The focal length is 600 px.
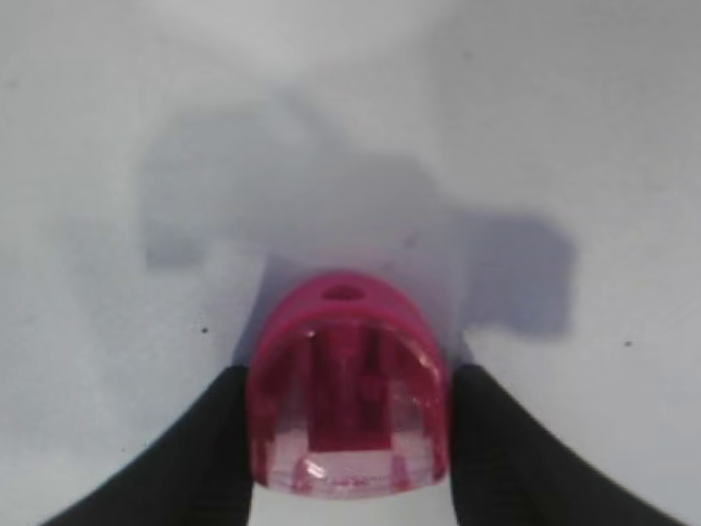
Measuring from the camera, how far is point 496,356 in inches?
4.73

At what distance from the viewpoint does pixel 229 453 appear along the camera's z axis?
9.3 cm

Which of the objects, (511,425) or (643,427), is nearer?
(511,425)

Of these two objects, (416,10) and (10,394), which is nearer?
(416,10)

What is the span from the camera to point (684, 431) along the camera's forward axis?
125 millimetres

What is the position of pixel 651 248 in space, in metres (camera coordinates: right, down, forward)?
(0.056, -0.003, 0.113)

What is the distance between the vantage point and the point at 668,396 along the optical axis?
12.3 cm

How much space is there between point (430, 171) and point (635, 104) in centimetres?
3.7

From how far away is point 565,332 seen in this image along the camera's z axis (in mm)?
119

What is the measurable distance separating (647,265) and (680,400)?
0.03 m

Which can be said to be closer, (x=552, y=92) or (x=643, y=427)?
(x=552, y=92)

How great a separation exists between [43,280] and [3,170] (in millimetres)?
21

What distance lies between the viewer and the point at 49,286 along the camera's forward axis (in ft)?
0.38

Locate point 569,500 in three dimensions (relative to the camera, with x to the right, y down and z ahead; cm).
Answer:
(2.7, 2.9, 7.5)

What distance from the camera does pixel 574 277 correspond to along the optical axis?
115mm

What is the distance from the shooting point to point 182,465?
82mm

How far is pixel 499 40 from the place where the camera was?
102 millimetres

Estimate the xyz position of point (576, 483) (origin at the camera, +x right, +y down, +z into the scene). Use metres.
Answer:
(0.029, 0.028, 0.079)

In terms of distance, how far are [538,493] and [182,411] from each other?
7.5 cm

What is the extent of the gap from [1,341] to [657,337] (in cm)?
12.8

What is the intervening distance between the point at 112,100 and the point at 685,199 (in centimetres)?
10.4
